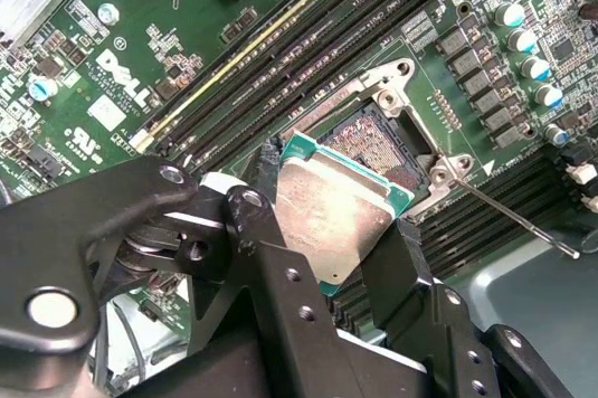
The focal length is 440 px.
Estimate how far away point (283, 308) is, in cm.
7.9
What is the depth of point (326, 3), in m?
0.18
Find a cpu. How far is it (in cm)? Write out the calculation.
Position in the image: (338, 212)
Edge pixels: (279, 165), (372, 246)
Apparent size = √((372 - 279)² + (246 - 165)²) = 123 px
Real size ≈ 4.2 cm
Depth = focal length × real size / apparent size = 440 × 4.2 / 123 = 15.0 cm
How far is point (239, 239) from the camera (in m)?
0.10
